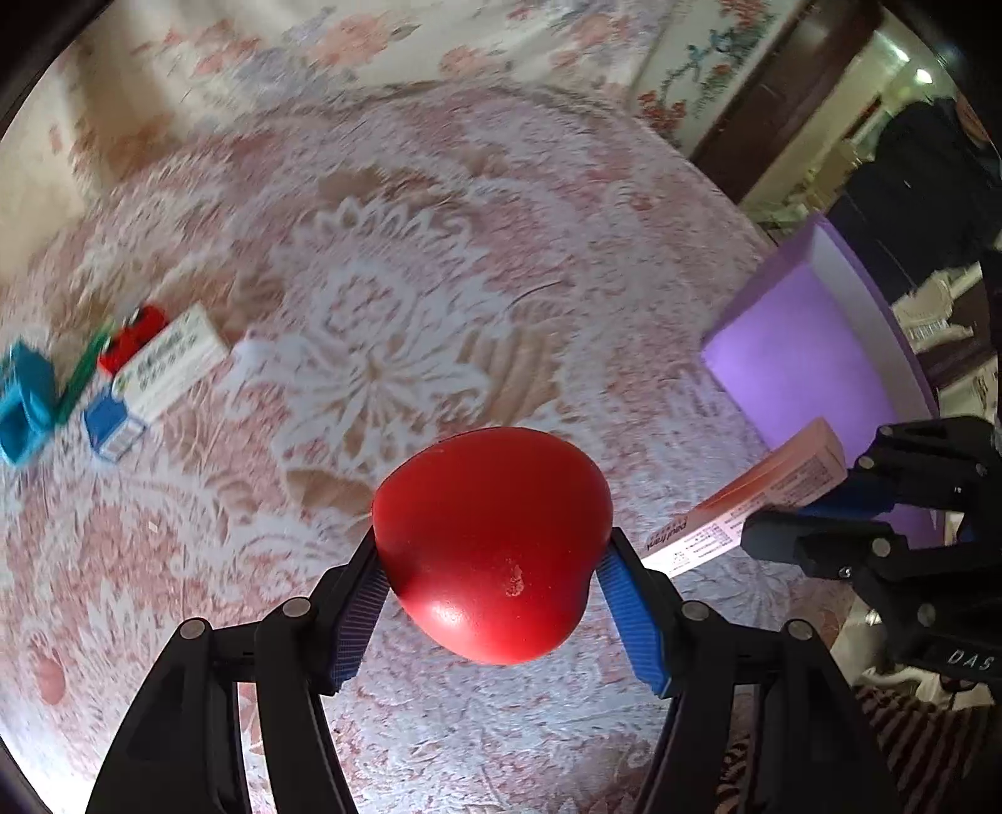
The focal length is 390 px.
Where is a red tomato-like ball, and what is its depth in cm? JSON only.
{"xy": [495, 551], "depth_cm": 8.3}
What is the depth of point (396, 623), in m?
0.173
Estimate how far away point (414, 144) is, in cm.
29.5
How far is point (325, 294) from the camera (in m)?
0.222
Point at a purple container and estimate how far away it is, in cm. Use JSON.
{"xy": [815, 364], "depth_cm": 18.2}
